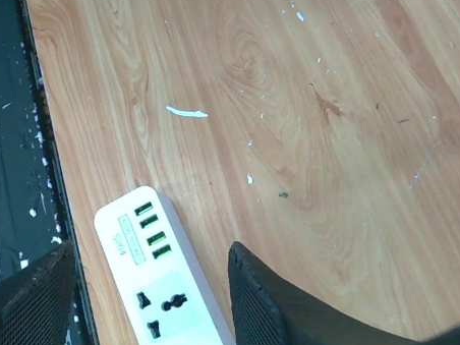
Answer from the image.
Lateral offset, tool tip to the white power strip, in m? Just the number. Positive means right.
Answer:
0.013
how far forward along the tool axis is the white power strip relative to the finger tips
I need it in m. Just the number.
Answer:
0.027
